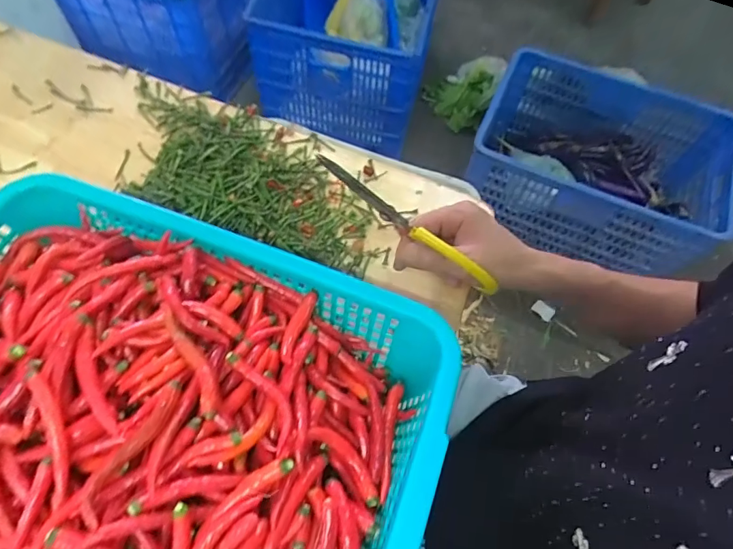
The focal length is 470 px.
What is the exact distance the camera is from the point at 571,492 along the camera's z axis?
12.33 inches

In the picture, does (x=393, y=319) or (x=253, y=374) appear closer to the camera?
(x=253, y=374)

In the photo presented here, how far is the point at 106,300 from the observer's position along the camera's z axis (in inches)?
12.68

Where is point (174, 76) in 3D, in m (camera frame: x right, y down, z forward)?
(-0.615, -0.632, 1.488)

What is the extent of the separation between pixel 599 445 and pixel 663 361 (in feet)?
0.227

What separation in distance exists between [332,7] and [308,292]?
1.646 metres

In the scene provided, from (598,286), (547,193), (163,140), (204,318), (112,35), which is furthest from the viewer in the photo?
(112,35)

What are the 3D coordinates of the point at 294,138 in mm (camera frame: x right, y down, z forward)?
(-85, -161, 552)

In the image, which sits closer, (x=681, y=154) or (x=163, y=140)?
(x=163, y=140)

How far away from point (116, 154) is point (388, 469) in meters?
0.462

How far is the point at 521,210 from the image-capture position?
120.4 cm

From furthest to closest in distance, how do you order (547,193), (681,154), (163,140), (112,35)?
(112,35) → (681,154) → (547,193) → (163,140)

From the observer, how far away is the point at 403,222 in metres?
0.390

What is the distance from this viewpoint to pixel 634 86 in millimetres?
1290

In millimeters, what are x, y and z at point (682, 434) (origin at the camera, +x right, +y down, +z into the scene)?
(170, 86, 252)

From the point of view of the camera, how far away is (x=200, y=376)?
0.949ft

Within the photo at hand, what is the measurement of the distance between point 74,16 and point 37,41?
110.1cm

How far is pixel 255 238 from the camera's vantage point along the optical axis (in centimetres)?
48.0

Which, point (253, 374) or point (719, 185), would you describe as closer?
point (253, 374)

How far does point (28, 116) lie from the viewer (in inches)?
21.78

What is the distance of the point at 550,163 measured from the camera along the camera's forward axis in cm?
127.3

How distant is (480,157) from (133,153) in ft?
2.622

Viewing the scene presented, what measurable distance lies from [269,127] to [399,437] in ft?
1.287
